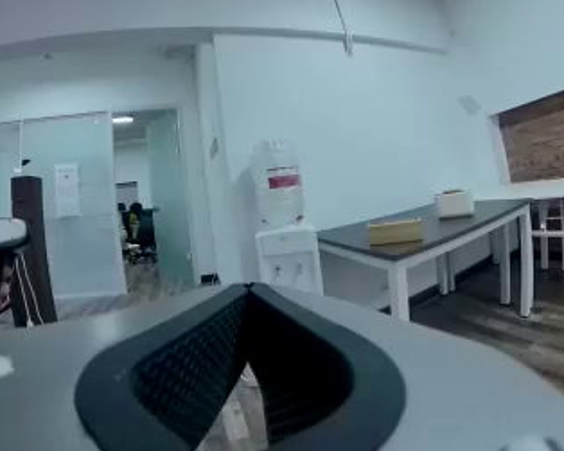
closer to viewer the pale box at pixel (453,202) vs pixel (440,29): The pale box at pixel (453,202).
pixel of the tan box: (397,230)
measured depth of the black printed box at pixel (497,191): No black printed box in view.
